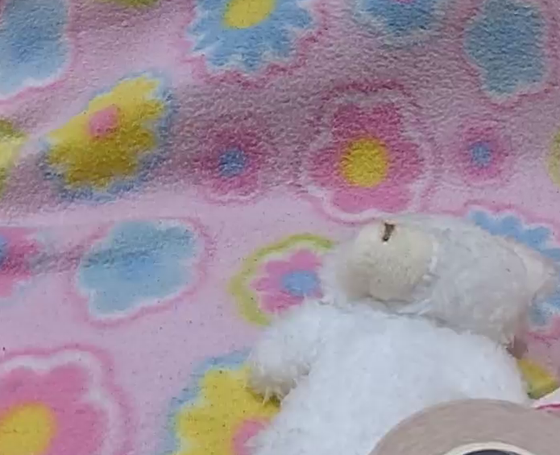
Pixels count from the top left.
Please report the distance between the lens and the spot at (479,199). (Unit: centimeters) 25.4cm.
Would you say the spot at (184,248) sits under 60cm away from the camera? Yes.
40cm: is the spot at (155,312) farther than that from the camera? No.
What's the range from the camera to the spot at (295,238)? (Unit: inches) 9.1in.
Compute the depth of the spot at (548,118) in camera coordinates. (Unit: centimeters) 26.8cm.
